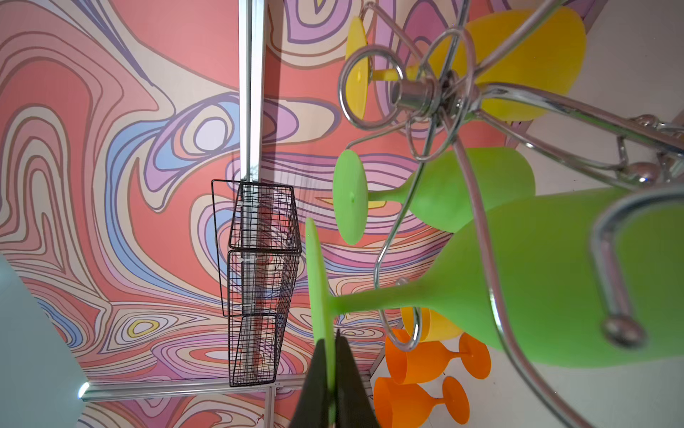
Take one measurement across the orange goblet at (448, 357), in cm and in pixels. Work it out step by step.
True size ≈ 18.6 cm
Opposite edges: (386, 361), (489, 355)
Apparent size = √((489 − 386)² + (361 − 355)²) = 103 px
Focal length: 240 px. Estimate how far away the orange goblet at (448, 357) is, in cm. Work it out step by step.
Distance = focal length × true size / apparent size = 240 × 18.6 / 103 = 43.3 cm
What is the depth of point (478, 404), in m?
0.447
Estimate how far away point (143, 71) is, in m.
0.338
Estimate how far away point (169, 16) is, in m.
0.306
